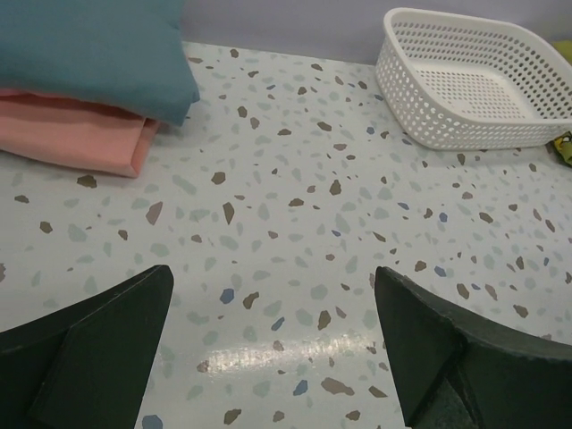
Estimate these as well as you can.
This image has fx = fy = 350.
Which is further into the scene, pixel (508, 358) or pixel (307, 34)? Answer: pixel (307, 34)
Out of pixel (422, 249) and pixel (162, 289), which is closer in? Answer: pixel (162, 289)
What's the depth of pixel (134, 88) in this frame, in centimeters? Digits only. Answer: 32.3
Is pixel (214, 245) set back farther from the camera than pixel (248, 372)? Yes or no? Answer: Yes.
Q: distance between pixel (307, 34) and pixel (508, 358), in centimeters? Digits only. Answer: 58.0
